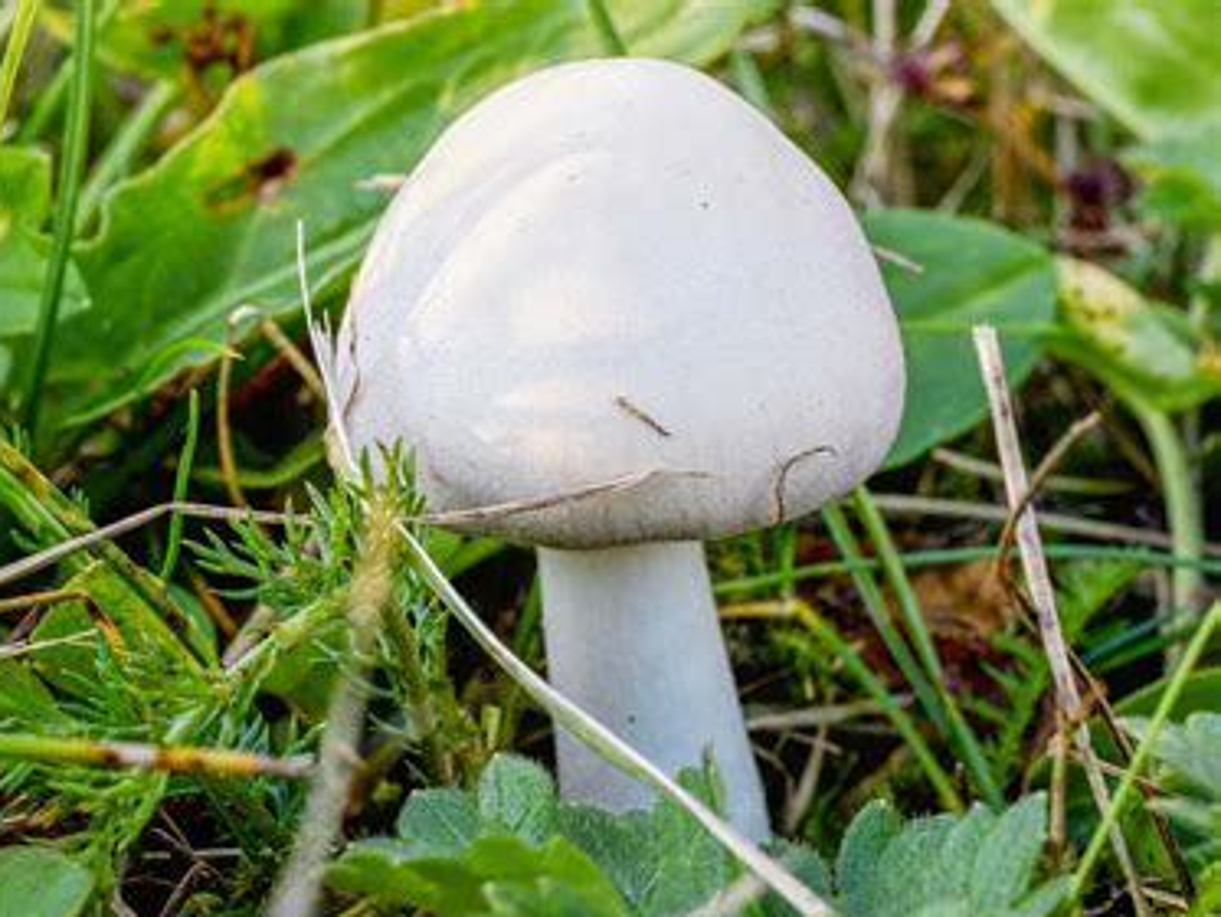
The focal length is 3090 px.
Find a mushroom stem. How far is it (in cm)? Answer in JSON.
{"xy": [646, 673], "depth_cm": 31.7}
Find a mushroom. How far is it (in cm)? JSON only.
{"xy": [623, 374], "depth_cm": 27.6}
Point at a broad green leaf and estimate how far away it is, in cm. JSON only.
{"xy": [950, 309], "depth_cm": 37.6}
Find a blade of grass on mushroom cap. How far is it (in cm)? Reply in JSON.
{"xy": [538, 682], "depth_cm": 27.6}
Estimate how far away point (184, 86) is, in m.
0.405
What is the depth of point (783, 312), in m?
0.281
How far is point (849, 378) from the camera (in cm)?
28.4
